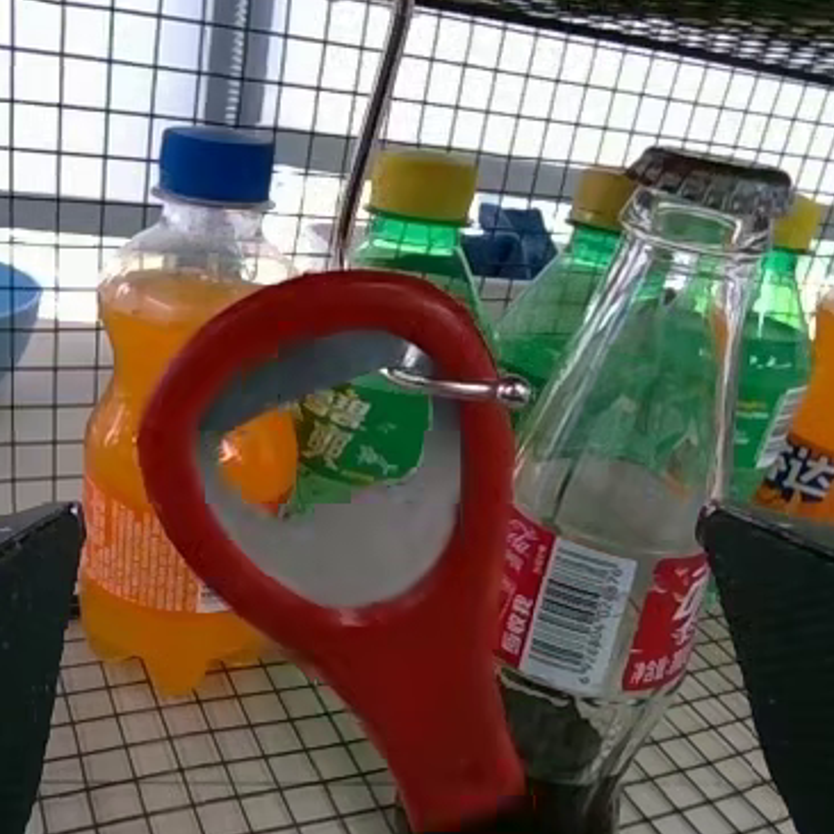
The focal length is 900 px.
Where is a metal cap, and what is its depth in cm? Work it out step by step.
Location: (737, 187)
Edges: (643, 154), (789, 205)
Size in the image = √((789 − 643)² + (205 − 154)²) = 155 px
Actual size ≈ 2.9 cm
Distance from the camera = focal length × actual size ÷ size in the image = 900 × 2.9 ÷ 155 = 16.8 cm
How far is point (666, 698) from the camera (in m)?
0.194
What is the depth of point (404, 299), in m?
0.116
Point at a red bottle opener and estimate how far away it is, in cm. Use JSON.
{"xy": [402, 650], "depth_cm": 13.2}
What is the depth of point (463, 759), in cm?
14.0
